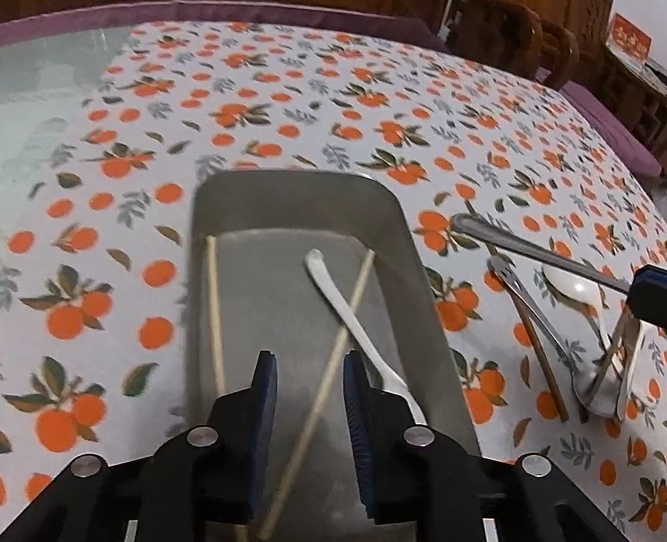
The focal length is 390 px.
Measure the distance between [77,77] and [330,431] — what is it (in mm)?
476

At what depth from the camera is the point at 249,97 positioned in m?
0.37

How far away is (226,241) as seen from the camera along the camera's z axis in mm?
250

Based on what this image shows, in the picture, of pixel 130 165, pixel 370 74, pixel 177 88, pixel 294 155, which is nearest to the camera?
pixel 130 165

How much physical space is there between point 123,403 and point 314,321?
0.12 meters

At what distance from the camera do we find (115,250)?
0.754ft

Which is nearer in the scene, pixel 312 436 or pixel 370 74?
pixel 312 436

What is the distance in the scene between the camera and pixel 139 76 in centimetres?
36.8

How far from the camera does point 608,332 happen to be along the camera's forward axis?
0.941 ft

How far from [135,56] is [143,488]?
0.52 metres

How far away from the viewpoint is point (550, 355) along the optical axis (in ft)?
0.84

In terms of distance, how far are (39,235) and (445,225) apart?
31.9cm

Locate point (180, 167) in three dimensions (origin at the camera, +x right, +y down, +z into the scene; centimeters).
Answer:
(-12.4, -8.5, 28.9)

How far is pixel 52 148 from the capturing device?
0.911 ft

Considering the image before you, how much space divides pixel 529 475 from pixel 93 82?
502 mm

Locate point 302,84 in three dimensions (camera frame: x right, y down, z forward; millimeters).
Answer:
(-34, -216, 411)

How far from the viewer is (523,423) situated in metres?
0.22

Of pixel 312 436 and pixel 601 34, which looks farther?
pixel 601 34

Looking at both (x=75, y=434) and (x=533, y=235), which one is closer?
(x=75, y=434)

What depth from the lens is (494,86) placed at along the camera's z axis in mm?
571

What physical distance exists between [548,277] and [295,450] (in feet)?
0.83

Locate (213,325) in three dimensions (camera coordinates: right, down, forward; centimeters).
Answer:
(-6.8, 3.1, 21.2)

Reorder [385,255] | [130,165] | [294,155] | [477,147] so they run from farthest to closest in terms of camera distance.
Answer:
[477,147]
[294,155]
[130,165]
[385,255]
